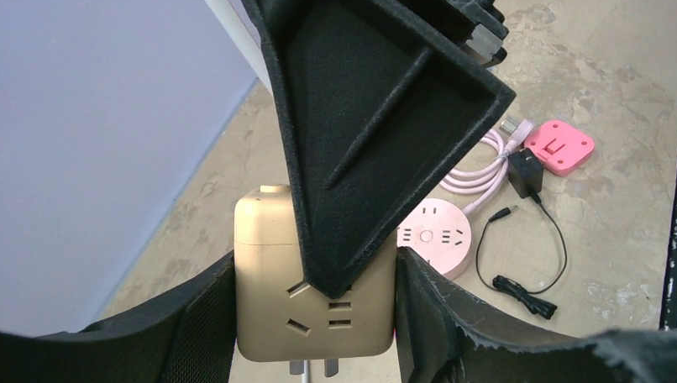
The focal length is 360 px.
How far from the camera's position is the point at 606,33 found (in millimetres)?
498

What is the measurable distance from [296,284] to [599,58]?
56.1cm

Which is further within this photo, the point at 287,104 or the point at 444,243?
the point at 444,243

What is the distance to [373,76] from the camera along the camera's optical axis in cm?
9.8

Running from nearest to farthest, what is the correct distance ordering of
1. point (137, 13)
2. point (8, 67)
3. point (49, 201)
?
point (8, 67) → point (49, 201) → point (137, 13)

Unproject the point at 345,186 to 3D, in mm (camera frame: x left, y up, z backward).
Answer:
(-2, 1, -106)

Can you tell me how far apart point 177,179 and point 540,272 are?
640mm

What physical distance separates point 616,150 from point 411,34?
1.463 ft

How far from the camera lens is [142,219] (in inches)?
26.47

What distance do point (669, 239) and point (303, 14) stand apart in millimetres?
433

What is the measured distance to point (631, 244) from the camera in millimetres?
358

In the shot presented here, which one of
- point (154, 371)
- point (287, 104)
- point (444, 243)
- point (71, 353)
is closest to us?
point (71, 353)

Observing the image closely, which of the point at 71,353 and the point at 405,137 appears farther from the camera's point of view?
the point at 405,137

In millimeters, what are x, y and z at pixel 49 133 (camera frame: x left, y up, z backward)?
(422, 85, -529)

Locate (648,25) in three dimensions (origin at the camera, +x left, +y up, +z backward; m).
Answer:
(-0.421, 0.226, -0.480)

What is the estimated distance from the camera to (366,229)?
10.9cm

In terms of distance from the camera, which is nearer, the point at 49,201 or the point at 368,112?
the point at 368,112

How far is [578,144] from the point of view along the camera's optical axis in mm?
416

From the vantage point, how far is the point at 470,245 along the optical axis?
0.40 m

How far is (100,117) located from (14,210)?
178 millimetres

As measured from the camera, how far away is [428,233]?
1.377ft

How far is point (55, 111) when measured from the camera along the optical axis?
0.53 m

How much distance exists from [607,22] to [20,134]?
33.26 inches
